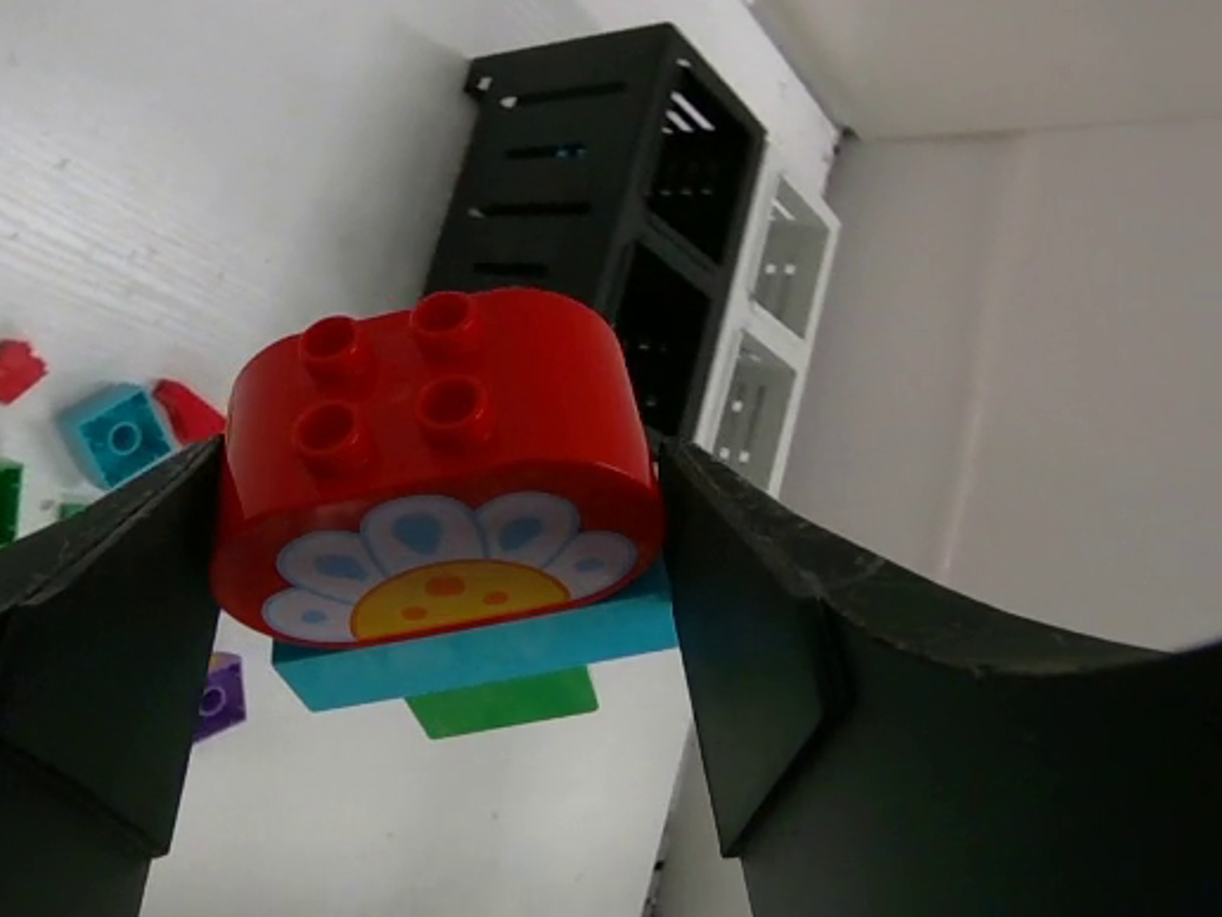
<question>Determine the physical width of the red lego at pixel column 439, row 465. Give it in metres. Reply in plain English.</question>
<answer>Roughly 0.056 m.</answer>
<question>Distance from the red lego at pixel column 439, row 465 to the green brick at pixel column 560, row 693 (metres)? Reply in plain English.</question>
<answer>They're about 0.068 m apart.</answer>
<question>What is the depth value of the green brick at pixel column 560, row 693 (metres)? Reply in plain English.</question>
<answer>It's 0.160 m away.</answer>
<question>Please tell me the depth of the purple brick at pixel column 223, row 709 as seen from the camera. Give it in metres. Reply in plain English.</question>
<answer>It's about 0.416 m away.</answer>
